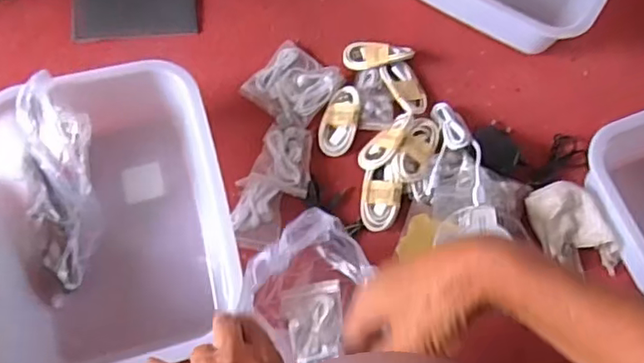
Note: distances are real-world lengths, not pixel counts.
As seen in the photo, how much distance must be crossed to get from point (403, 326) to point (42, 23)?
57.4 cm

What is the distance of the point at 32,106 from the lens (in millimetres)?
543

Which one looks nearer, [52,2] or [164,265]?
[164,265]

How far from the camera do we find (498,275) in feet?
0.992

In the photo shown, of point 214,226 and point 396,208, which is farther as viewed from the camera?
point 396,208

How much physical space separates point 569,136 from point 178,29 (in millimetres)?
464

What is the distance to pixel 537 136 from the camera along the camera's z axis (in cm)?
64.5

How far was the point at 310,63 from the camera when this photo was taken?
66.7cm

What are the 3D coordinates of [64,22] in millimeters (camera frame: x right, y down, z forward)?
(-301, -185, 674)

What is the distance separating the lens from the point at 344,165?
62.0 centimetres

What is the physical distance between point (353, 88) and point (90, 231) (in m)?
0.315

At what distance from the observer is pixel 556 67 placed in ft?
2.245

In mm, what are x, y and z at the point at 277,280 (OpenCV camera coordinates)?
(-42, 93, 538)

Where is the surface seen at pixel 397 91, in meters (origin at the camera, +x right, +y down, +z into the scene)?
(0.085, -0.101, 0.647)

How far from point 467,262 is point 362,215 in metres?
0.286

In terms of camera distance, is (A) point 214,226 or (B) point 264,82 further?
(B) point 264,82

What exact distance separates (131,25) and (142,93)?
0.138m

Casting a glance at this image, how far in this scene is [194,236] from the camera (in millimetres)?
590

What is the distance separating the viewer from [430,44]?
27.35 inches

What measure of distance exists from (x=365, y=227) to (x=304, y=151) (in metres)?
0.104

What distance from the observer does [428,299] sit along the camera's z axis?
318 mm

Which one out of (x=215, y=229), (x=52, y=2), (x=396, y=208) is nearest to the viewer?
(x=215, y=229)

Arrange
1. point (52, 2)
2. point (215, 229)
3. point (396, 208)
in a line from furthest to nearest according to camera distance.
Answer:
point (52, 2), point (396, 208), point (215, 229)
